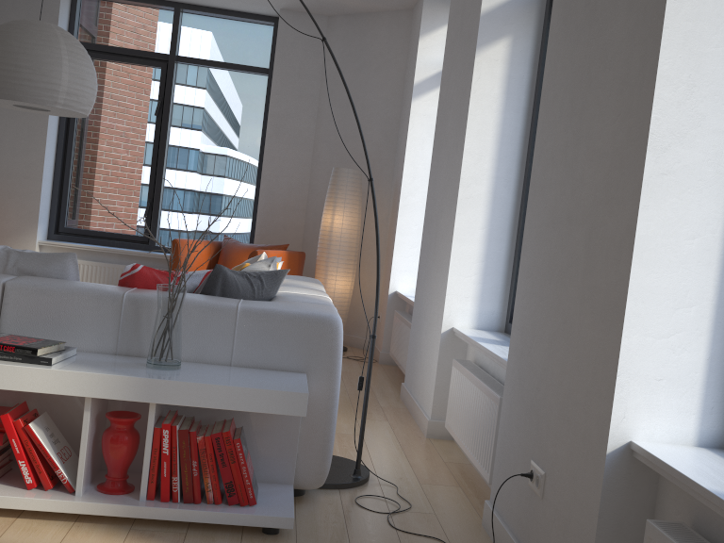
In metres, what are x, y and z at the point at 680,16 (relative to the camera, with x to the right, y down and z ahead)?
(0.80, -0.64, 2.07)

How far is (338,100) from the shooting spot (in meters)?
7.72

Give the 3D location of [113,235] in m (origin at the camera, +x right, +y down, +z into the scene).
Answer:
(-2.41, -0.35, 8.20)

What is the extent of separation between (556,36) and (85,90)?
2.40 m

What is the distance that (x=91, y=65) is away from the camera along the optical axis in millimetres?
4248

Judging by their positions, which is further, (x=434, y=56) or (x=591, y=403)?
(x=434, y=56)

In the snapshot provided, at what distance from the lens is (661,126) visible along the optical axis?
2078mm

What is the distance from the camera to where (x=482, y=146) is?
436 cm

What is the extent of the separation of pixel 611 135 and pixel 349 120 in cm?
546

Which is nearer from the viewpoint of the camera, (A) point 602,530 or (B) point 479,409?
(A) point 602,530

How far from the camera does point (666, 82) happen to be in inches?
81.6

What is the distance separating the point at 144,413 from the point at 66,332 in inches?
15.9

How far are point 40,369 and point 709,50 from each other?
7.12 ft

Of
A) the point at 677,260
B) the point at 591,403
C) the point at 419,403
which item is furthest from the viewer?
the point at 419,403

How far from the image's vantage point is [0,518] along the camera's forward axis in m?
2.71

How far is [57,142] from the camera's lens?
8.03 m

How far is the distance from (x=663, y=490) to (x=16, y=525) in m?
1.96

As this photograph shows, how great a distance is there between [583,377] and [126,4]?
279 inches

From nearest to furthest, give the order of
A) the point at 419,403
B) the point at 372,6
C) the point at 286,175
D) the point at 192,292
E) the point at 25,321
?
the point at 25,321 → the point at 192,292 → the point at 419,403 → the point at 372,6 → the point at 286,175

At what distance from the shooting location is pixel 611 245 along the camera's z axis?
224 cm

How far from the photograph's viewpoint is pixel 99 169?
8198 mm

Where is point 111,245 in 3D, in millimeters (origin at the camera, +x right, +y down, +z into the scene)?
(-2406, -249, 8132)

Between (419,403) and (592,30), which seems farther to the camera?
(419,403)
